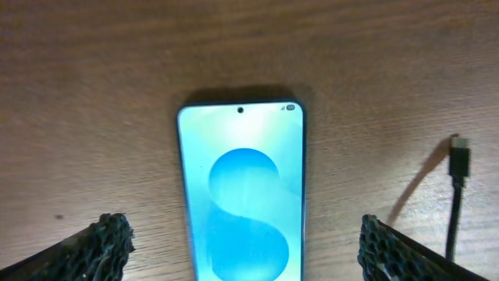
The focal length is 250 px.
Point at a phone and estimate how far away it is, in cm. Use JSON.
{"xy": [242, 139], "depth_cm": 15.2}
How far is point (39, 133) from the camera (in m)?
0.155
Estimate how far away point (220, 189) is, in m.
0.160
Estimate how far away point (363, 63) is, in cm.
15.3
